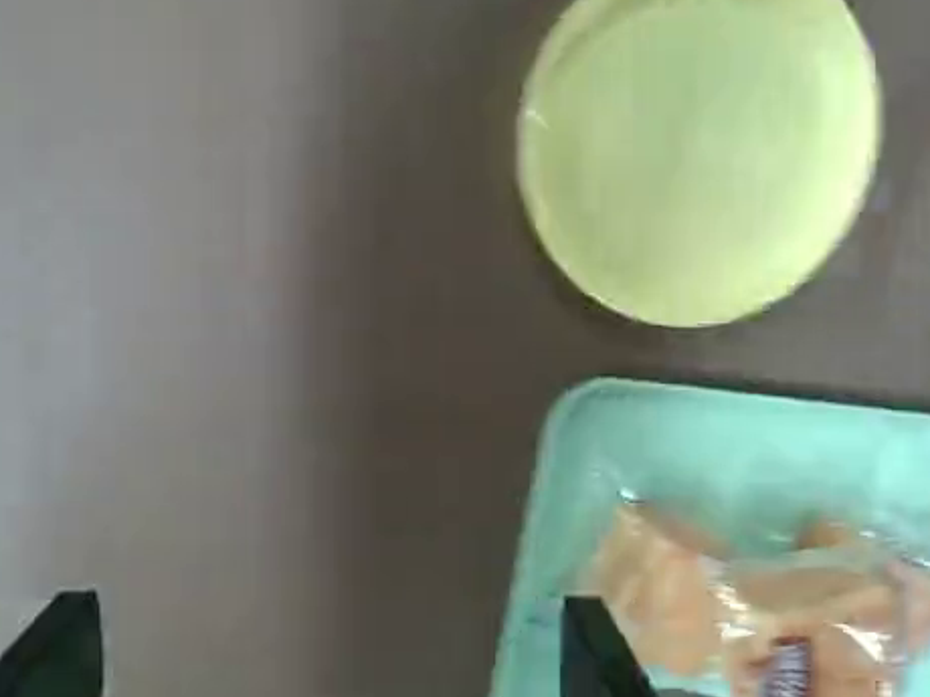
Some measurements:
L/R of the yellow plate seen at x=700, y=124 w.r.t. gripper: right
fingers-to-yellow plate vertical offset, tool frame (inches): 5.3 up
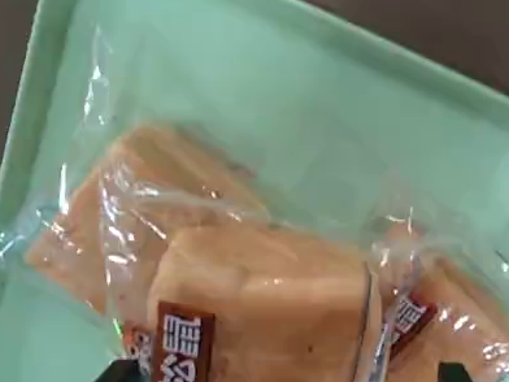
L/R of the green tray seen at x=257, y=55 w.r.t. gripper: left
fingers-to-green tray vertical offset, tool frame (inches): 4.2 up
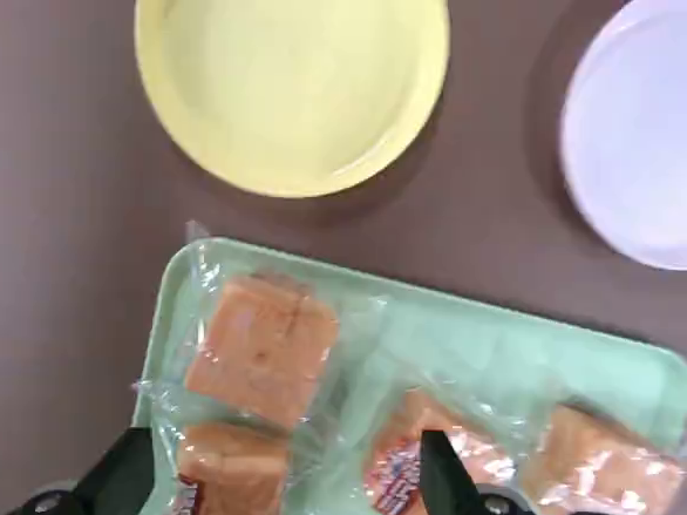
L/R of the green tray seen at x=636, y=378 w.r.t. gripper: right
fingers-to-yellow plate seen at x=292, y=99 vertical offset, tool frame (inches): 6.0 up
